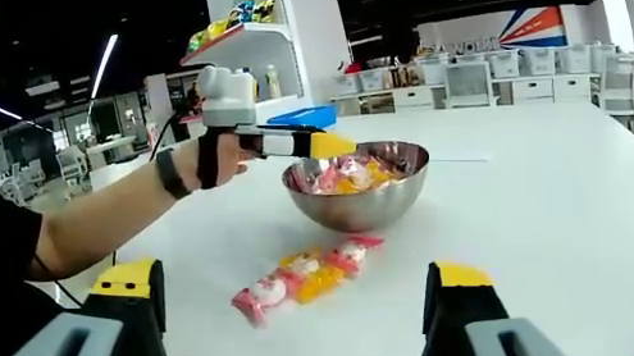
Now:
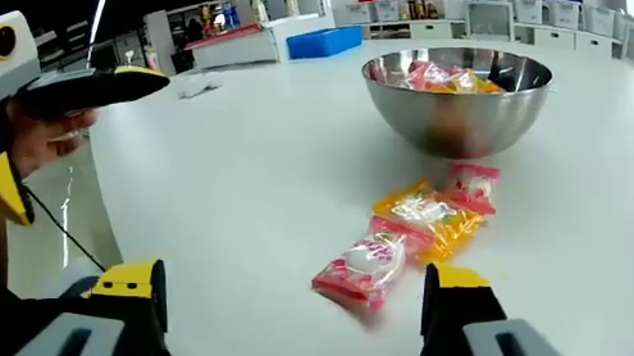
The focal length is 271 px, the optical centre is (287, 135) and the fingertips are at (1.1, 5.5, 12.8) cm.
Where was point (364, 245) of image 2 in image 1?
[262, 282]
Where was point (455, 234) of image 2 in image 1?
[321, 282]
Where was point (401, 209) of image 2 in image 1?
[293, 265]
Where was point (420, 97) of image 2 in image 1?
[314, 198]
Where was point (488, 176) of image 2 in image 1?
[369, 245]
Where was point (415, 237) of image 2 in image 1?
[294, 281]
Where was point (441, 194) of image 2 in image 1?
[323, 256]
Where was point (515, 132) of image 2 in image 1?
[398, 209]
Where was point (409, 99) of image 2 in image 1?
[308, 199]
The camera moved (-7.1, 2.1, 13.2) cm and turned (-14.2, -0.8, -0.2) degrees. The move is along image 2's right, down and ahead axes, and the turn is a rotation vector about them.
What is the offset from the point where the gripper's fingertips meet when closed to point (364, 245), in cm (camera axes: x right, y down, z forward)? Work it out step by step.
Match in image 1: (262, 282)
Lens distortion: too large to triangulate
Depth by eye ~ 15.0 cm
Right of the camera ~ 4.7 cm
Down from the camera ~ 6.7 cm
From the fingertips = (right, down, depth) - fingertips = (4.7, 6.7, 15.0) - (1.1, 5.5, 12.8) = (3.6, 1.2, 2.2) cm
Would closing now pinch that exact spot? no
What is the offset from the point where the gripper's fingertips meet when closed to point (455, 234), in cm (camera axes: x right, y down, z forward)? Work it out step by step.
Match in image 1: (321, 282)
Lens distortion: too large to triangulate
Depth by eye ~ 14.2 cm
Right of the camera ~ 10.9 cm
Down from the camera ~ 6.4 cm
From the fingertips = (right, down, depth) - fingertips = (10.9, 6.4, 14.2) - (1.1, 5.5, 12.8) = (9.8, 0.9, 1.4) cm
Would closing now pinch that exact spot? no
